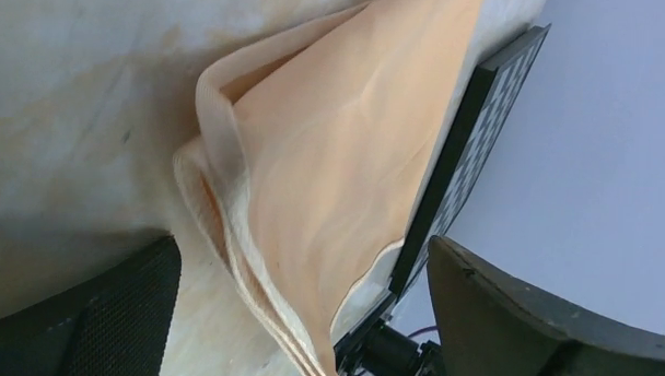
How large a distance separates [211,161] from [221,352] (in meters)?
0.136

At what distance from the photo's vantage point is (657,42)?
693mm

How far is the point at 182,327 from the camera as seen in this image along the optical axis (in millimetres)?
179

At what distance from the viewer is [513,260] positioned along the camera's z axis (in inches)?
32.44

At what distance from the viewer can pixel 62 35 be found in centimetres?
8.5

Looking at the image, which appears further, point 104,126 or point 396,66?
point 396,66

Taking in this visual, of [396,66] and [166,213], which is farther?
[396,66]

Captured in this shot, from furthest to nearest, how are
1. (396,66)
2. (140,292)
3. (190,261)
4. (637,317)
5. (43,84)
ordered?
1. (637,317)
2. (396,66)
3. (190,261)
4. (140,292)
5. (43,84)

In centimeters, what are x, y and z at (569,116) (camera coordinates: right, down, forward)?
(36.4, -11.1, 75.1)

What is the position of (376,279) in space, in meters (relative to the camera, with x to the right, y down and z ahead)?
(0.047, 0.099, 0.515)

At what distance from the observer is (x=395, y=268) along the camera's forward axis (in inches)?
23.36

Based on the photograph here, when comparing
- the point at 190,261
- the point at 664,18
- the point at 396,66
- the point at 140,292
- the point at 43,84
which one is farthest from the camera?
the point at 664,18

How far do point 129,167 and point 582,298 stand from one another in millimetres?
831

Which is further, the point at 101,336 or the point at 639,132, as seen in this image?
the point at 639,132

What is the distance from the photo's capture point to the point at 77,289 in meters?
0.096

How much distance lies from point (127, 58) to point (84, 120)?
0.054ft

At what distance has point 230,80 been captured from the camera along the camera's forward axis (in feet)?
0.423

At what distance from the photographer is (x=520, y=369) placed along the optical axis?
8.6cm

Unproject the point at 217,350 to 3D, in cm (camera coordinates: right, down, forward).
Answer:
(-5.5, 7.7, 22.0)

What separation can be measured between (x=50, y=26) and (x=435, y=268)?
0.367ft

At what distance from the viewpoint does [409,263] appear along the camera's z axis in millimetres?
579

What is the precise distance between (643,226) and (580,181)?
10.8 centimetres

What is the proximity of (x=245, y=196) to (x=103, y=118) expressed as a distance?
43mm
